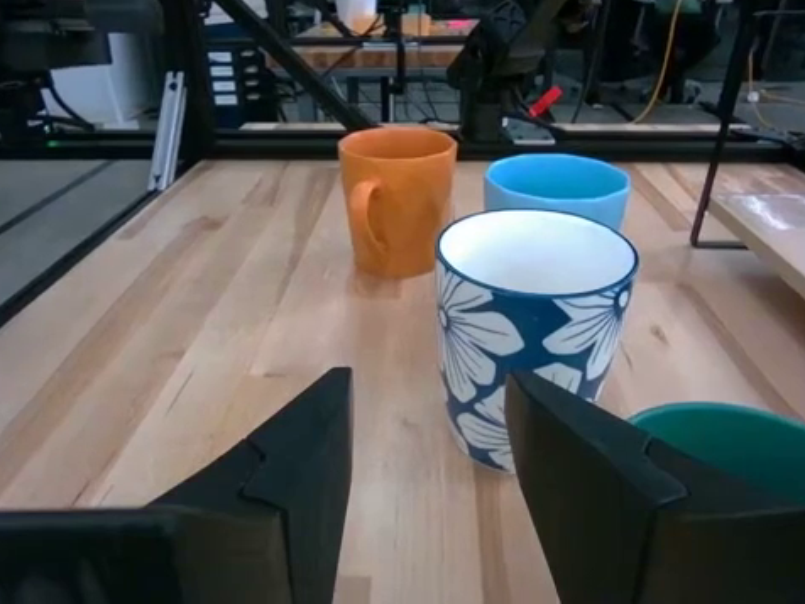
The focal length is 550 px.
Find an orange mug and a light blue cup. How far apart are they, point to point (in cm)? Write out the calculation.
Orange mug: at (403, 192), depth ≈ 38.3 cm
Light blue cup: at (550, 181), depth ≈ 38.1 cm
Gap in the image plane ≈ 10.2 cm
Depth gap = 38.3 − 38.1 = 0.2 cm
Total distance = √(gap in the image plane² + depth gap²) = √(10.2² + 0.2²) = 10.2 cm
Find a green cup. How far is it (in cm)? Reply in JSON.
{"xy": [750, 442], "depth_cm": 15.4}
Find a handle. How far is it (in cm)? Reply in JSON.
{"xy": [366, 188], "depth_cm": 36.7}
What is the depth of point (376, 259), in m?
0.421
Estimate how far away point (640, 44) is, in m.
3.647
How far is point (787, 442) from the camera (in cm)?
14.9
